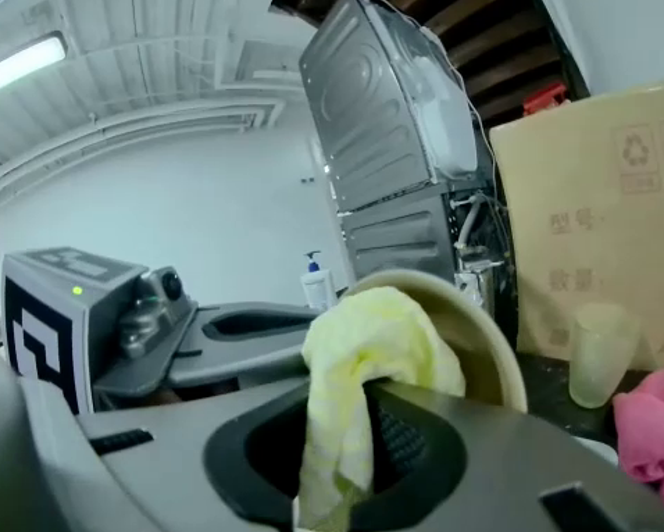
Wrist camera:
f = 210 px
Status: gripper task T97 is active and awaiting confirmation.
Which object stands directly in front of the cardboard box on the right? A translucent cup
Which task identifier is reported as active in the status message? The active task identifier is T97.
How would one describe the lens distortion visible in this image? Strong wide-angle curvature
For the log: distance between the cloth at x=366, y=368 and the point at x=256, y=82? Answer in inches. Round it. 84
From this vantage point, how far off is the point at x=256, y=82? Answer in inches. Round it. 54
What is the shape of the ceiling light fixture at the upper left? Long and straight, like a tube
